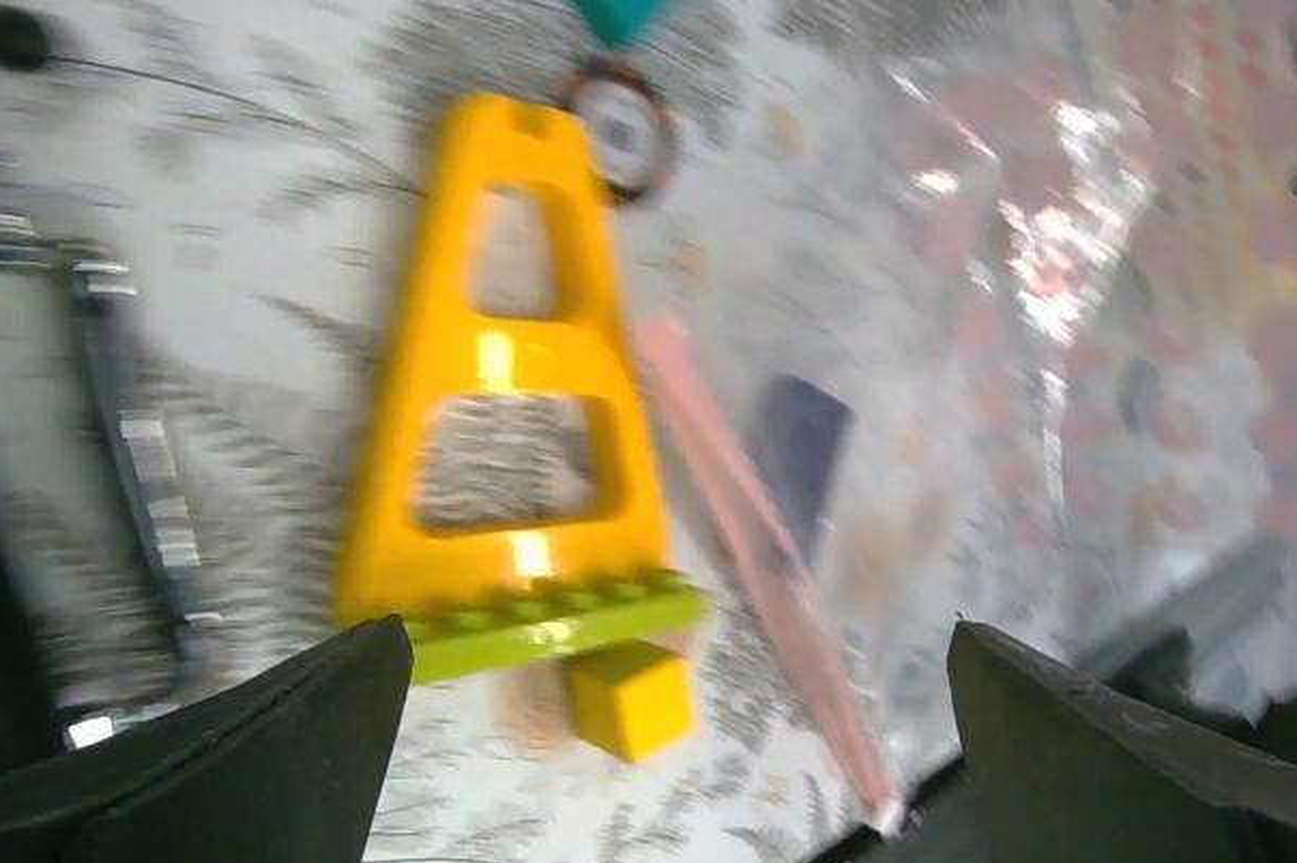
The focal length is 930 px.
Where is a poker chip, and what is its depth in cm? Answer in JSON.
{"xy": [610, 97], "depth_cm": 25.3}
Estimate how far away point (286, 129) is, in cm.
20.1
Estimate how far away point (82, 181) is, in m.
0.177
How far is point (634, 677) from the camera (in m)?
0.260
